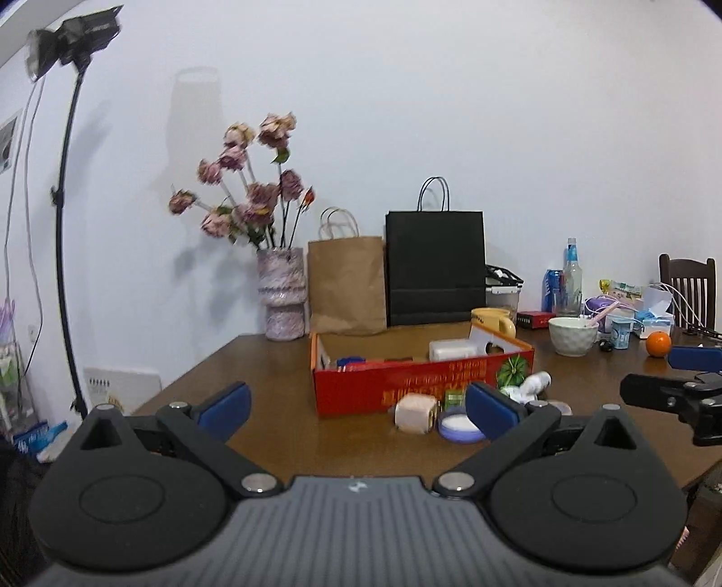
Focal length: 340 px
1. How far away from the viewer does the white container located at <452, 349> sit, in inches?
24 inches
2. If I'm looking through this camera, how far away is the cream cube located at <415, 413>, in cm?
38 centimeters
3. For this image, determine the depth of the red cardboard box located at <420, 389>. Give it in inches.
17 inches
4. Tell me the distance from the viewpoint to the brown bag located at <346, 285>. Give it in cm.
88 centimeters
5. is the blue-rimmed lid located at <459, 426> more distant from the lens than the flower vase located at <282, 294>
no
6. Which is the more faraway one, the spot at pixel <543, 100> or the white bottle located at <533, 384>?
the spot at pixel <543, 100>
